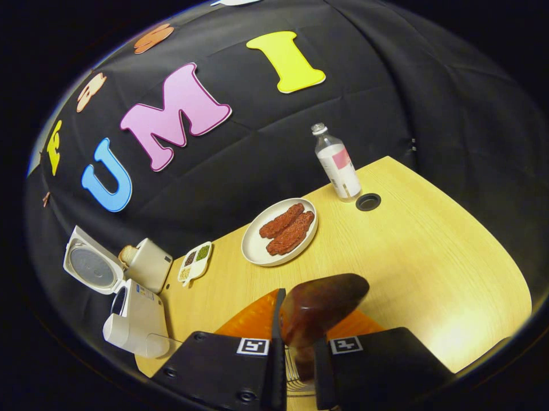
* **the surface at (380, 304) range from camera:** 17.1 cm
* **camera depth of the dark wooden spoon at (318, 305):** 5.7 cm
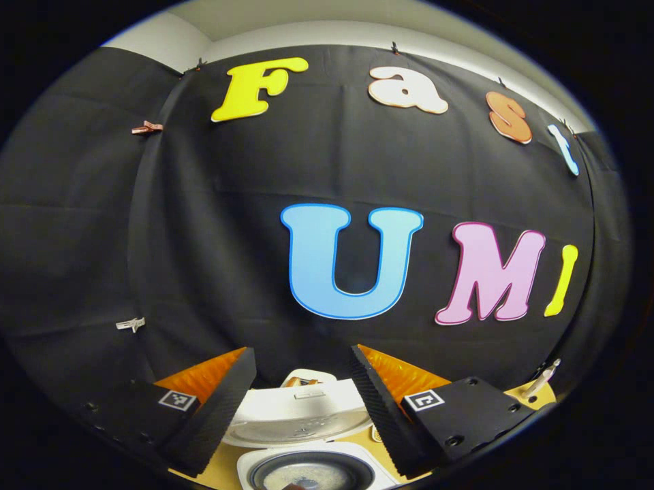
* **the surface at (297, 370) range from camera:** 49.6 cm
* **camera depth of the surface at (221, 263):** 52.1 cm
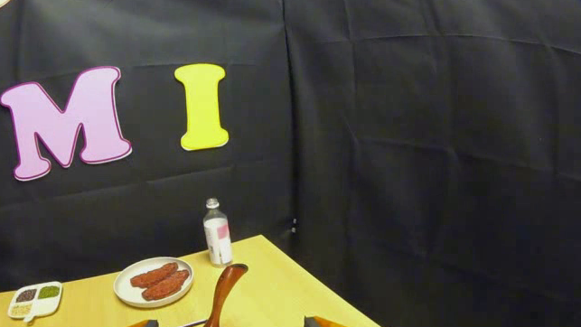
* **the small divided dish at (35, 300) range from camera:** 42.0 cm
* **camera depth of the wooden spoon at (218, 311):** 35.1 cm
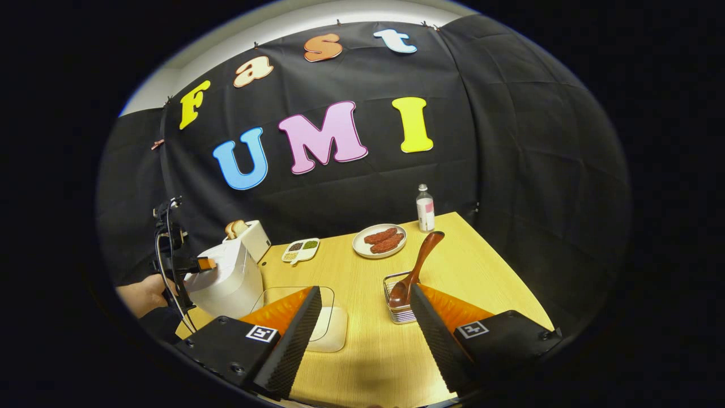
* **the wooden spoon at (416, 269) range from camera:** 33.5 cm
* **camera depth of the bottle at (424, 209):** 60.3 cm
